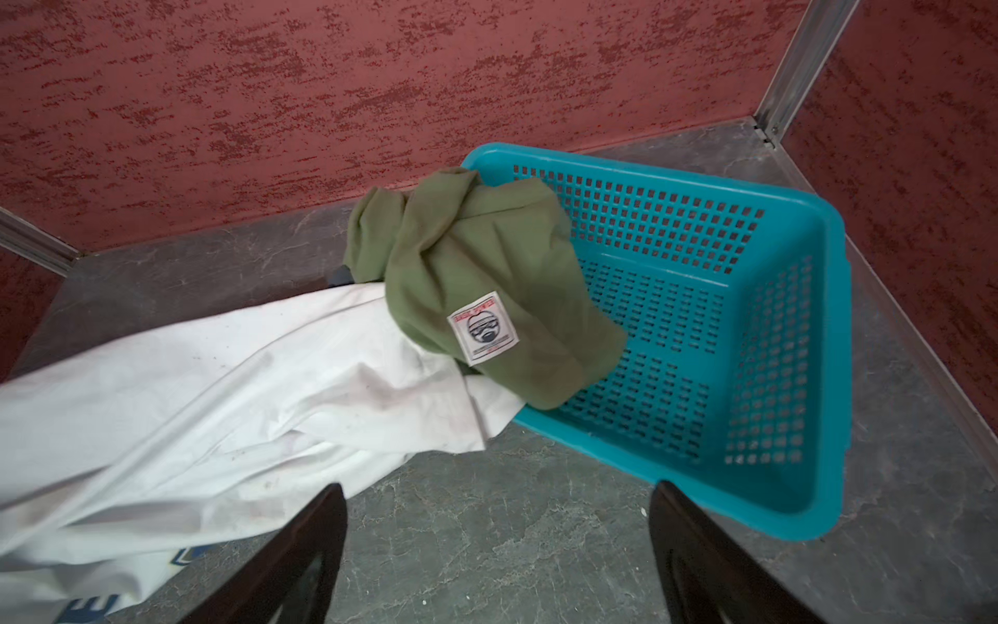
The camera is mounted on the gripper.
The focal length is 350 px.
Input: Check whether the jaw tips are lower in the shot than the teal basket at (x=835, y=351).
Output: Yes.
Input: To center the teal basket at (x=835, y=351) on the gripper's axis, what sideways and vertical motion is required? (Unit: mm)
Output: The gripper should go 230 millimeters right and 43 millimeters down.
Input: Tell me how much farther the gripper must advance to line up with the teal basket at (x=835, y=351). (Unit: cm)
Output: Approximately 13.0 centimeters.
